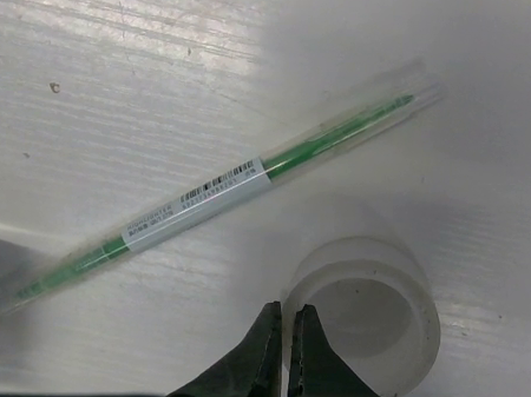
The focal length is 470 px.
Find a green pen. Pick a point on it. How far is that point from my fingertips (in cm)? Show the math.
Where the fingertips would meet: at (290, 316), depth ~ 14.9 cm
Green pen: at (349, 130), depth ~ 13.5 cm
Ahead = object depth - fingertip depth = 13.5 - 14.9 = -1.4 cm
Right of the fingertips ~ 1.8 cm
Down from the fingertips ~ -5.6 cm
Distance = sqrt(ahead**2 + right**2 + down**2) = sqrt((-1.4)**2 + 1.8**2 + (-5.6)**2) = 6.0 cm
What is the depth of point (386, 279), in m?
0.15
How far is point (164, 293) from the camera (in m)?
0.15
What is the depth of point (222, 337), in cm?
16.1
